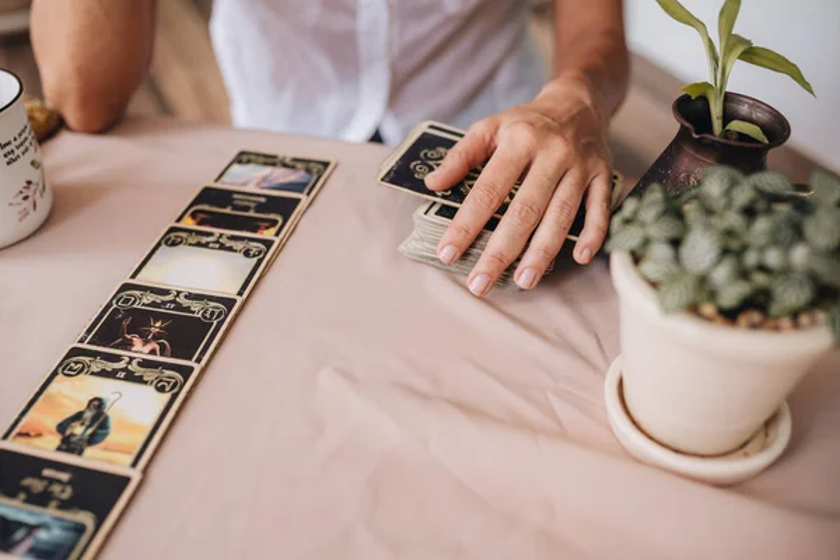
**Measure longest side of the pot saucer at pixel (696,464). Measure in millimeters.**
76 millimeters

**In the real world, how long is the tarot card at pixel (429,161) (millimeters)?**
133 millimeters

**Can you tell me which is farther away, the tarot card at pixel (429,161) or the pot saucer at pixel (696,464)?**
The tarot card

